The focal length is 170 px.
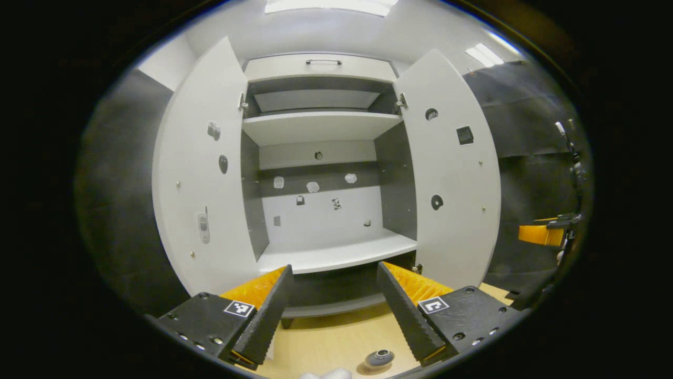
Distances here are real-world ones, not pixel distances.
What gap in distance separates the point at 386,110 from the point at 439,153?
0.946 feet

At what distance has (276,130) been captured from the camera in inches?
17.82

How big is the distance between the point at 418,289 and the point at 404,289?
0.033ft

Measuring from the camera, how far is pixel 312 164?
24.47 inches

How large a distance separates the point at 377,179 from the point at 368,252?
0.354 meters

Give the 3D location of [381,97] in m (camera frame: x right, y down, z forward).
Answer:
(0.163, -0.385, 0.500)

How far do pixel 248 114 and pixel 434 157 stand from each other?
1.667 feet

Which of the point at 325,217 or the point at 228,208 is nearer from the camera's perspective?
the point at 228,208

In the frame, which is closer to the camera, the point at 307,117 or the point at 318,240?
the point at 307,117

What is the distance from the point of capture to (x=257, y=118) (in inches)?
14.28

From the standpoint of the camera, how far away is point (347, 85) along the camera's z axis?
423 mm

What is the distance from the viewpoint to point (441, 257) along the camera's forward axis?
1.053ft

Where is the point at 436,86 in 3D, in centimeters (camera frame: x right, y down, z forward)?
(22.8, -26.9, 25.6)

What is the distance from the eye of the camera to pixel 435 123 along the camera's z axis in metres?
0.305

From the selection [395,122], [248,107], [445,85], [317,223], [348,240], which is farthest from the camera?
[317,223]

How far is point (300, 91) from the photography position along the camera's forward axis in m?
0.450

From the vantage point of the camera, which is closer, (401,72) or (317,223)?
(401,72)

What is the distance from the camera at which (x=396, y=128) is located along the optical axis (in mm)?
482

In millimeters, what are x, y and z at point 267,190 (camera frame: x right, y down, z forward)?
(-251, -4, 584)

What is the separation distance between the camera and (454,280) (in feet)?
0.867

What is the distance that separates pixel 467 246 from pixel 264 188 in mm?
644

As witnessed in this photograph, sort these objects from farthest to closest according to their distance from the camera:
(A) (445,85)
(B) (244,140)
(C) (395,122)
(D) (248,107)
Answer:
1. (C) (395,122)
2. (B) (244,140)
3. (D) (248,107)
4. (A) (445,85)

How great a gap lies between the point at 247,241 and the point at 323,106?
23.22 inches
